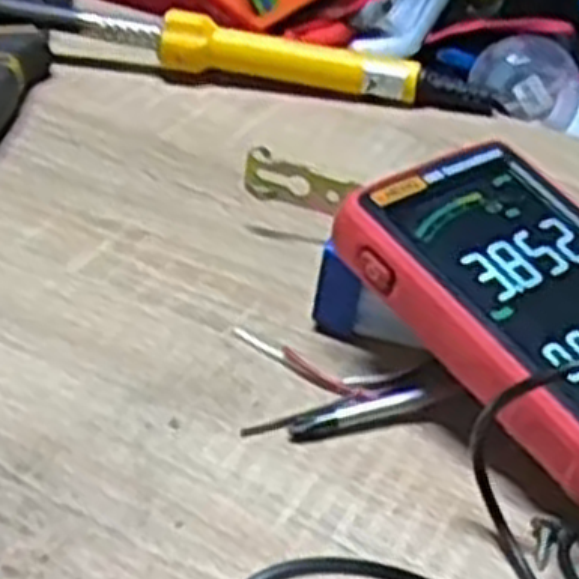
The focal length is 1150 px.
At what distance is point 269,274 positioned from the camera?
1.357 ft

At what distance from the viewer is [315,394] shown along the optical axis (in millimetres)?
364

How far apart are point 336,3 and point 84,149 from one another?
2.077ft

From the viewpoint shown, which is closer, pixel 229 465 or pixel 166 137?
pixel 229 465

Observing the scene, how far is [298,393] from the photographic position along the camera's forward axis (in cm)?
36.4

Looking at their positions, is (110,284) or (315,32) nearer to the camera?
(110,284)

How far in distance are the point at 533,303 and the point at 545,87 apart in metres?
0.651

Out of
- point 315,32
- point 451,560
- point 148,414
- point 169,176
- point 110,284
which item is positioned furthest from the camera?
point 315,32

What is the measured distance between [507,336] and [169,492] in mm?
107

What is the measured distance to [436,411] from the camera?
35.8 centimetres

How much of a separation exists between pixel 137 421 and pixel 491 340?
11.2cm

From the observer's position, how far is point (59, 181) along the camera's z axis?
18.16 inches

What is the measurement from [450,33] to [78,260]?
74.8 centimetres

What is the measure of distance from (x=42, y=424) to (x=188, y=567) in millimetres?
73

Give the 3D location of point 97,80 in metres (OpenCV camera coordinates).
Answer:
(-0.089, -0.096, 0.530)

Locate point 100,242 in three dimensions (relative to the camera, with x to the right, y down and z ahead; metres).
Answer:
(-0.070, -0.017, 0.426)

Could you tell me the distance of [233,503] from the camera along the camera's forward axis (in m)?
0.328

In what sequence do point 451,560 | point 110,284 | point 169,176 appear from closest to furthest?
point 451,560
point 110,284
point 169,176

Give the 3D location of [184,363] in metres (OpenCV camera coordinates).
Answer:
(-0.035, 0.024, 0.375)

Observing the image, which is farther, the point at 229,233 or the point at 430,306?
the point at 229,233

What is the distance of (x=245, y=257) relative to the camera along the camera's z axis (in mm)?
423

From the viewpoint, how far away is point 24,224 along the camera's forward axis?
435mm

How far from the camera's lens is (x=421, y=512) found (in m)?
0.327
